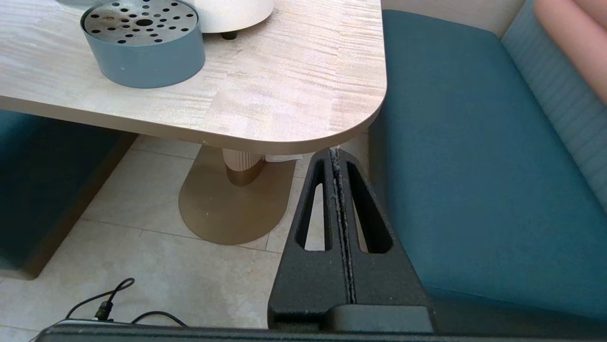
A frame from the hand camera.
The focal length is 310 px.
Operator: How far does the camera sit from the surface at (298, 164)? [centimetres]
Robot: 126.2 centimeters
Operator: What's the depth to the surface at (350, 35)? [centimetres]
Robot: 47.0 centimeters
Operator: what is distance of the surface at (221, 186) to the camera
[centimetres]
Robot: 114.1 centimeters
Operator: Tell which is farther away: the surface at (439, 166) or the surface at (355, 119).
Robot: The surface at (439, 166)
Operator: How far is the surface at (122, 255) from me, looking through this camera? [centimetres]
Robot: 94.4 centimeters
